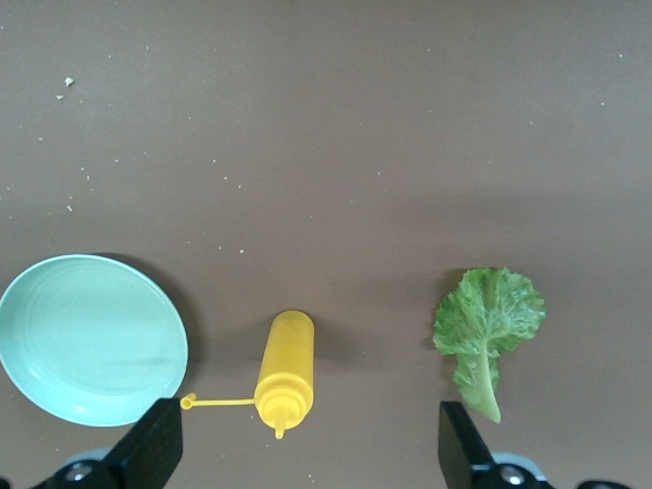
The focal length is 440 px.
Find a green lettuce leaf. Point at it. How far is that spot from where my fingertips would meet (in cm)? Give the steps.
Where the fingertips would meet: pixel (314, 411), depth ≈ 16.4 cm
Green lettuce leaf: pixel (494, 311), depth ≈ 46.7 cm
Forward = object depth - fingertip depth = 46.7 - 16.4 = 30.3 cm
Right of the fingertips ≈ 17.3 cm
Down from the fingertips ≈ 0.4 cm
Total distance = sqrt(forward^2 + right^2 + down^2) = sqrt(30.3^2 + 17.3^2 + 0.4^2) = 34.9 cm
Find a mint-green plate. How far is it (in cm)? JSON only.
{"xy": [92, 335], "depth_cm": 47.5}
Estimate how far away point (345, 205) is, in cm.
45.0
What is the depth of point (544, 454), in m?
0.538
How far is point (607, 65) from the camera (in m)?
0.422
